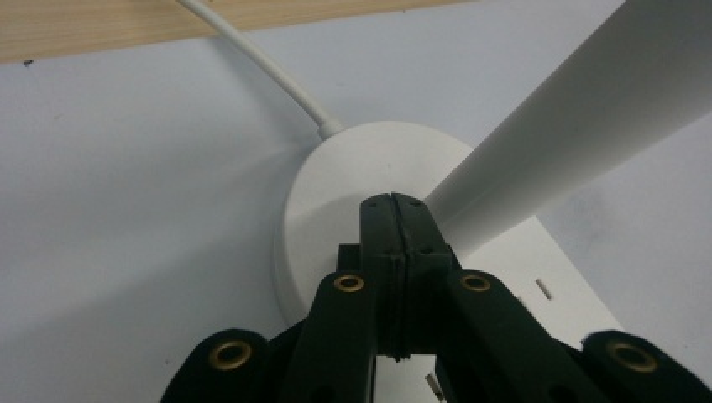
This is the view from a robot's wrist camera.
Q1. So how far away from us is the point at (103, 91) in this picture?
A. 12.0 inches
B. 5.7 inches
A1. B

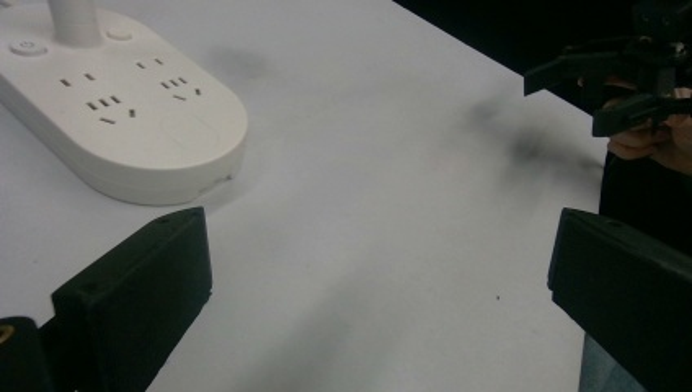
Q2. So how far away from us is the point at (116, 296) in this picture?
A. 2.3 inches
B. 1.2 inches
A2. A

